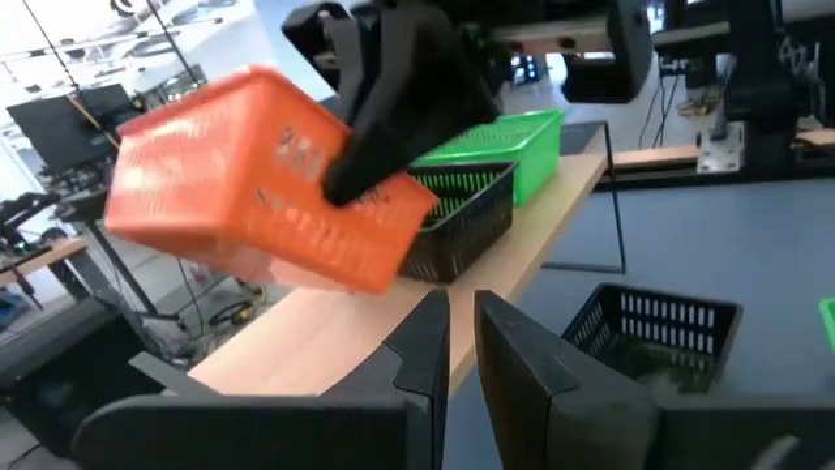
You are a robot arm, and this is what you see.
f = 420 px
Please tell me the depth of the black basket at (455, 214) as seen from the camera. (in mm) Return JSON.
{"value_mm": 285}

